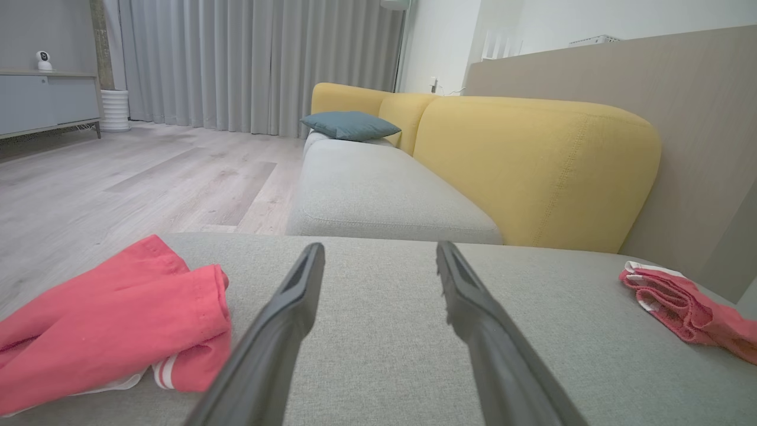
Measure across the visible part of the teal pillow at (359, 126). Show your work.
Actual size ≈ 55.6 cm
Edge pixels: (307, 126), (395, 126)
Size in pixels = 395 - 307 = 88 px
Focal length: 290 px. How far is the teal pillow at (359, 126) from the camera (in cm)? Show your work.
Distance from the camera = focal length · actual size / size in pixels = 290 · 55.6 / 88 = 183.2 cm
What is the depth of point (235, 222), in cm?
128.1
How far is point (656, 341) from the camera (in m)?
0.34
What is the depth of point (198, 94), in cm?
320.1
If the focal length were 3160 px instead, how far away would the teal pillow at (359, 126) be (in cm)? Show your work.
Distance from the camera = focal length · actual size / size in pixels = 3160 · 55.6 / 88 = 1996.5 cm
